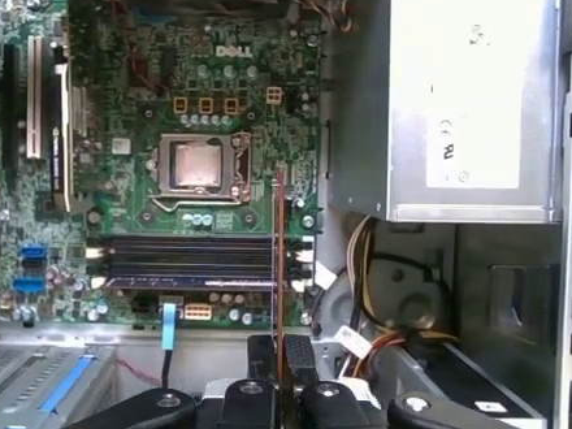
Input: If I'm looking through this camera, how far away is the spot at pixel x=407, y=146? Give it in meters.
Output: Around 0.240 m
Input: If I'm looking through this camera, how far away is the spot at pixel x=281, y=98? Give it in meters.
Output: Around 0.374 m
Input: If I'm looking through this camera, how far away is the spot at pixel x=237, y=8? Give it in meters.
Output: Around 0.308 m
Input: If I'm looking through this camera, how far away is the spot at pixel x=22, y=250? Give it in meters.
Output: Around 0.357 m
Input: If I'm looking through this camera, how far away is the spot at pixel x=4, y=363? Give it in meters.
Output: Around 0.338 m
